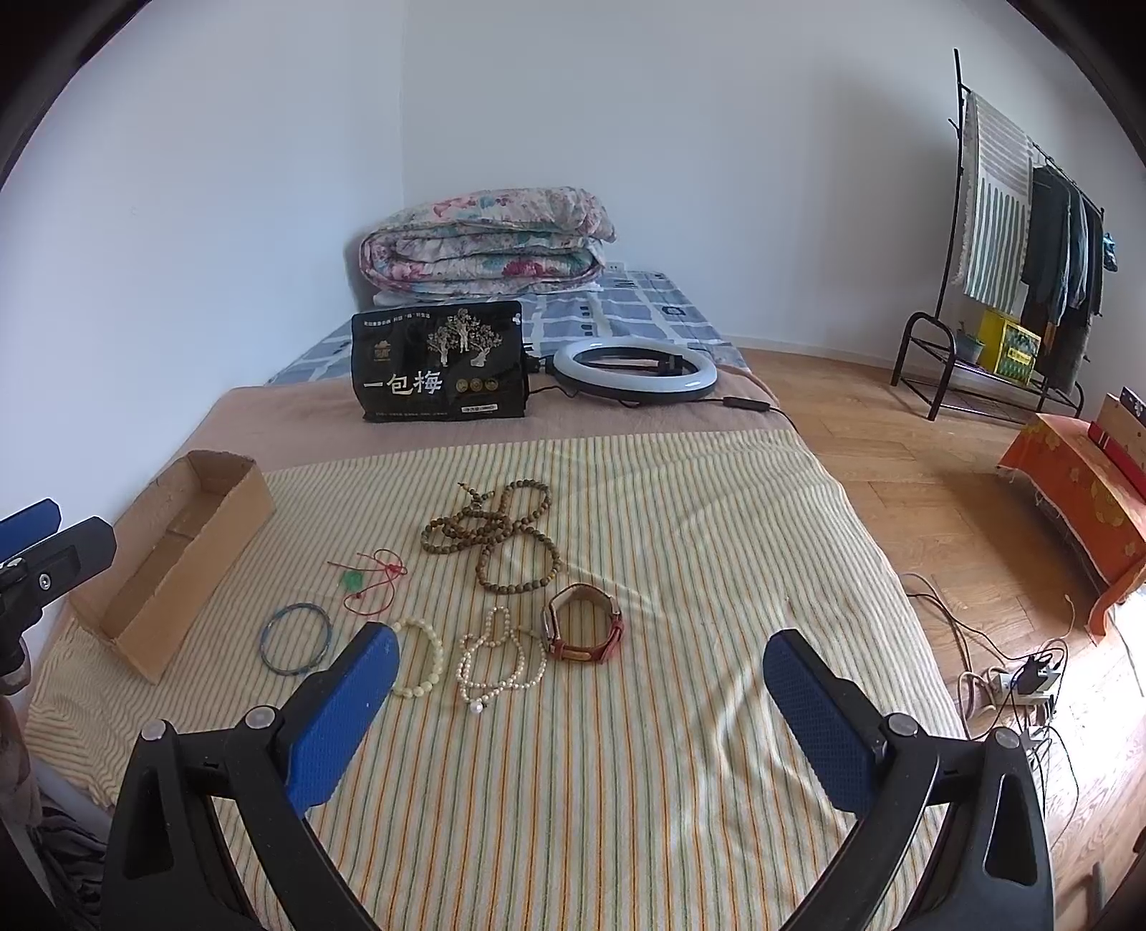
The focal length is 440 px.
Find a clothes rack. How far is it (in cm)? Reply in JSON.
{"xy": [937, 402], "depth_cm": 127.8}
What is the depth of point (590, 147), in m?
1.250
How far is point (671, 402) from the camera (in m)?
0.583
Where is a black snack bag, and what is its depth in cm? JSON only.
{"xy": [451, 360], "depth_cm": 52.6}
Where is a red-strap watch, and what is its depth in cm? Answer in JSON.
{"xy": [579, 593], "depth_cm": 32.7}
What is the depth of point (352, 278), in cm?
109.8
